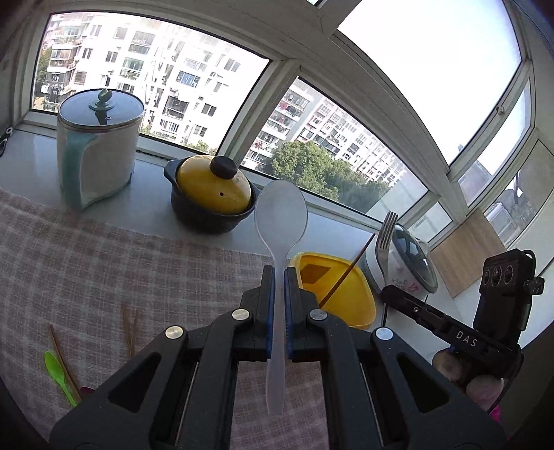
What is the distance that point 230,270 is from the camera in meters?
0.36

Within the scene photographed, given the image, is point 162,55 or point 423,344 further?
point 423,344

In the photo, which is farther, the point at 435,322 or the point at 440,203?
the point at 440,203

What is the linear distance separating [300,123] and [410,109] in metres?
0.37

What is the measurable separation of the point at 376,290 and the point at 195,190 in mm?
541

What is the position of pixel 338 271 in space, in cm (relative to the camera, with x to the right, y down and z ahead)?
(9.9, 8.6, 33.1)

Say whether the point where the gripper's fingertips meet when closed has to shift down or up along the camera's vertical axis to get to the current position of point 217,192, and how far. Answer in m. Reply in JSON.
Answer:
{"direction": "up", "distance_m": 0.077}

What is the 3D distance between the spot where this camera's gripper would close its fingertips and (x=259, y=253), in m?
0.30

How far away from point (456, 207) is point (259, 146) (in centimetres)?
119.5

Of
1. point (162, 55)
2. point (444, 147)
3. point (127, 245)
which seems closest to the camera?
point (127, 245)

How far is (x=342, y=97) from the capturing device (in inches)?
16.66

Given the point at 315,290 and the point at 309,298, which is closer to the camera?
the point at 309,298

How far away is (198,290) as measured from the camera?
30.3cm

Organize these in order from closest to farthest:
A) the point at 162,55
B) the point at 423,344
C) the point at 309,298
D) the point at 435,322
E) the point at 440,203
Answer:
1. the point at 309,298
2. the point at 435,322
3. the point at 162,55
4. the point at 423,344
5. the point at 440,203

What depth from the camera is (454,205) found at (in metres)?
0.92

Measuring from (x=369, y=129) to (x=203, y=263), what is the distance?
55.3cm

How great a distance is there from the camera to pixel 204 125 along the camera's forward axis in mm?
457

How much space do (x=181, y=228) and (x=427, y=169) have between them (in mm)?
815

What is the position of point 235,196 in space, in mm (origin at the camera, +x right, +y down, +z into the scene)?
(-73, -37, 362)

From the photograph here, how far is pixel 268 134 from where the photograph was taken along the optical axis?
0.52 metres

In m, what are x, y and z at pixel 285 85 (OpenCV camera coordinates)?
(0.016, -0.280, 0.387)

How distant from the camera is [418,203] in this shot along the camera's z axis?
2.915ft

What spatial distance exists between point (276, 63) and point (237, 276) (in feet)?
1.39

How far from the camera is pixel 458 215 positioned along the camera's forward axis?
1.04 metres

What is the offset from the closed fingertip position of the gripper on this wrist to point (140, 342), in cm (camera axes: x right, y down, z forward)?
(-17.7, 12.5, 6.7)

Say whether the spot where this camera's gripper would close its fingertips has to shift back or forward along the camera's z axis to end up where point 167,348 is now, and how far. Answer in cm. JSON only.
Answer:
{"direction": "back", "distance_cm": 7.5}

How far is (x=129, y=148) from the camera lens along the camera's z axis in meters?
0.28
